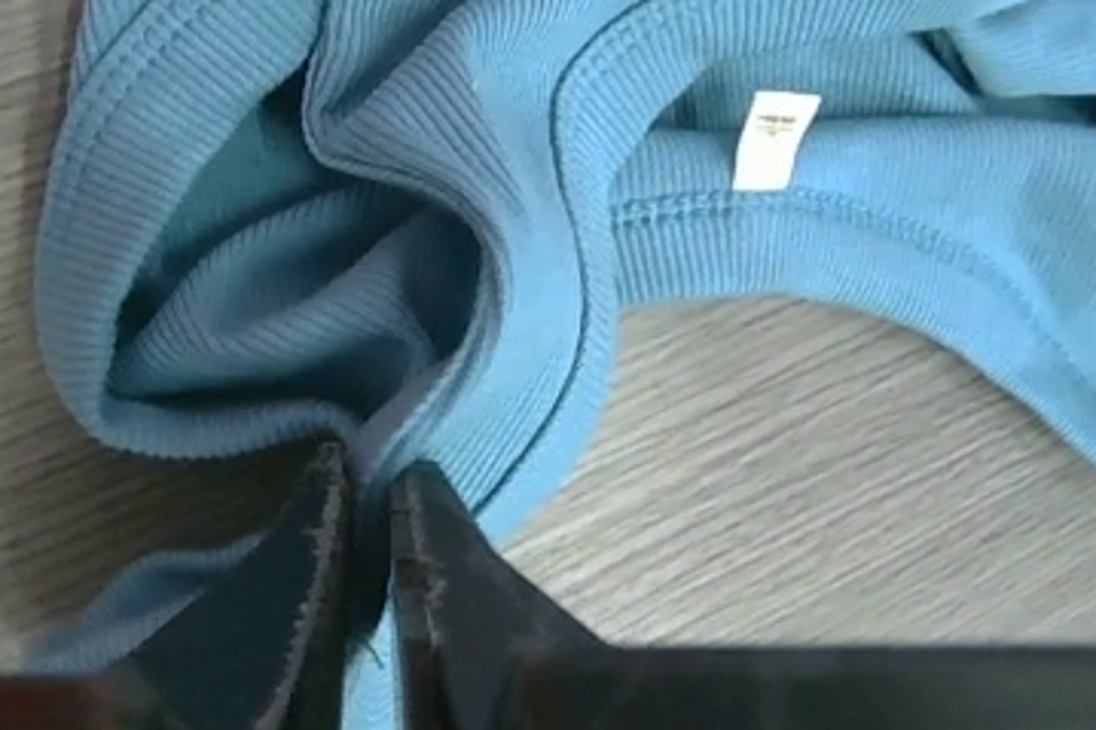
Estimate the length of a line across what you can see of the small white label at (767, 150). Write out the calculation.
Physical size ≈ 1.6 cm
Opposite edges: (752, 191), (789, 94)
Apparent size = √((789 - 752)² + (191 - 94)²) = 104 px
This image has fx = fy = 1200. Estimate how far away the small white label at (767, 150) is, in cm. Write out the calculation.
Distance from the camera = focal length · physical size / apparent size = 1200 · 1.6 / 104 = 18.5 cm
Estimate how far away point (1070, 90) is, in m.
0.207
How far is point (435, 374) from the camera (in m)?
0.149
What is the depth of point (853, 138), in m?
0.195
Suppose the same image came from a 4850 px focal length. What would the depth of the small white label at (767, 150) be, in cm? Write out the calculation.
Distance from the camera = focal length · physical size / apparent size = 4850 · 1.6 / 104 = 74.6 cm
